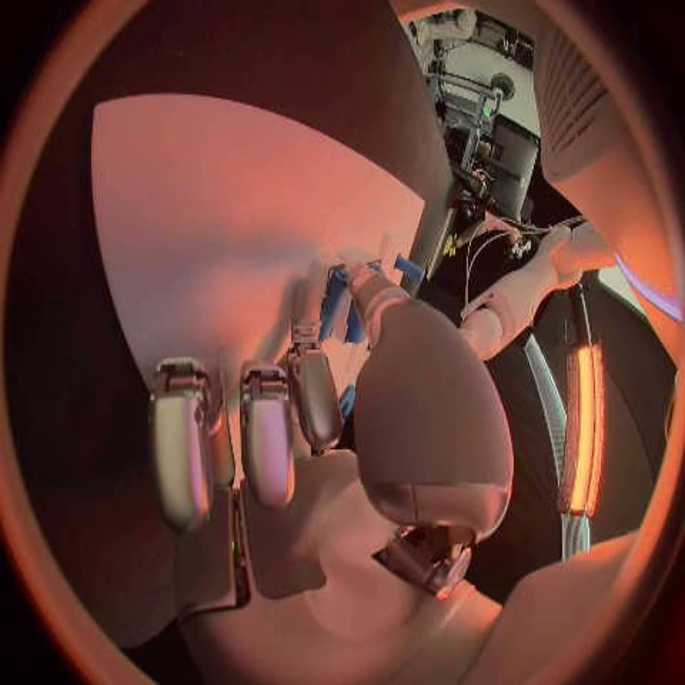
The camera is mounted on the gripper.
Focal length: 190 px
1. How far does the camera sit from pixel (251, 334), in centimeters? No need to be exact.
Somewhere near 11 centimeters.
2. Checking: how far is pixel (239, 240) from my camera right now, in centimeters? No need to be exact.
About 8 centimeters.
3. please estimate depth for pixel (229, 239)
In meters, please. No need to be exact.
Depth: 0.07 meters.
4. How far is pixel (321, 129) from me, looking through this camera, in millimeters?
Maybe 82 millimeters.
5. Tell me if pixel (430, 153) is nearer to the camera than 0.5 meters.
Yes
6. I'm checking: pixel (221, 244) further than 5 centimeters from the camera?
Yes
